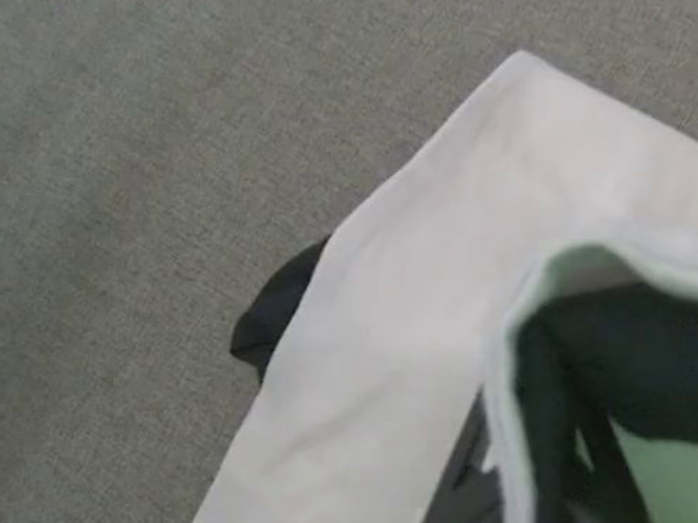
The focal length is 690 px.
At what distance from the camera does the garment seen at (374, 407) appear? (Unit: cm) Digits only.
21.2
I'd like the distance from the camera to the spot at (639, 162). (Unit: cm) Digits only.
22.1
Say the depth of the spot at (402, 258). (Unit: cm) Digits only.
22.8
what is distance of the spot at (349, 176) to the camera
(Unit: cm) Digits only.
25.1
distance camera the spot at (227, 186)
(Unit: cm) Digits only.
26.3
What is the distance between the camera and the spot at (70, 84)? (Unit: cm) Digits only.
30.6
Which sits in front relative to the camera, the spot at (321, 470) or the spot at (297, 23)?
spot at (321, 470)
